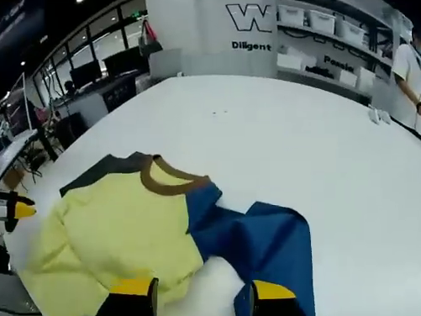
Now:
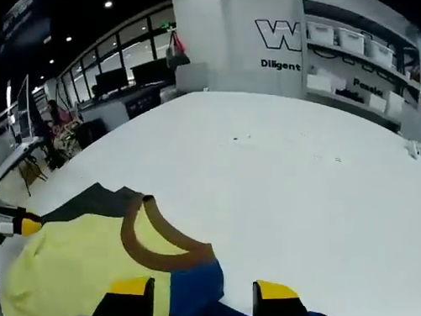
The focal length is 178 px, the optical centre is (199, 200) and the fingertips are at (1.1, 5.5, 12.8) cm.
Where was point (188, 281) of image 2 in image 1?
[197, 197]
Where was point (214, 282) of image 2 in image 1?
[214, 195]
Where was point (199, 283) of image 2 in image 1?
[204, 197]
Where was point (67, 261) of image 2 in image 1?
[98, 210]
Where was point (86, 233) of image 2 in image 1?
[109, 188]
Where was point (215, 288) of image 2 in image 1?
[215, 197]
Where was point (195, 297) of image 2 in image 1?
[202, 205]
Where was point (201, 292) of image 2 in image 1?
[206, 201]
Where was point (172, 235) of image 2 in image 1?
[181, 174]
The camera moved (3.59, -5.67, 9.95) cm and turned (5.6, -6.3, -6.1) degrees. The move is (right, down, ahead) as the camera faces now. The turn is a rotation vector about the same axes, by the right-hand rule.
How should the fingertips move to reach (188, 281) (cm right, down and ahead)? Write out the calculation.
Match in image 1: (197, 197)
Lens distortion: too large to triangulate
Depth ~ 15.7 cm
Right of the camera ~ -1.0 cm
Down from the camera ~ 7.8 cm
From the fingertips = (right, down, depth) - fingertips = (-1.0, 7.8, 15.7) - (1.1, 5.5, 12.8) = (-2.1, 2.3, 2.9) cm
Is that point where the fingertips would close? no
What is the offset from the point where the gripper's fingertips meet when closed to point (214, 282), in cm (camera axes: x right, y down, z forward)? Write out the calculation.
Match in image 1: (214, 195)
Lens distortion: too large to triangulate
Depth ~ 15.3 cm
Right of the camera ~ 1.4 cm
Down from the camera ~ 7.7 cm
From the fingertips = (right, down, depth) - fingertips = (1.4, 7.7, 15.3) - (1.1, 5.5, 12.8) = (0.3, 2.2, 2.5) cm
Is that point where the fingertips would close? no
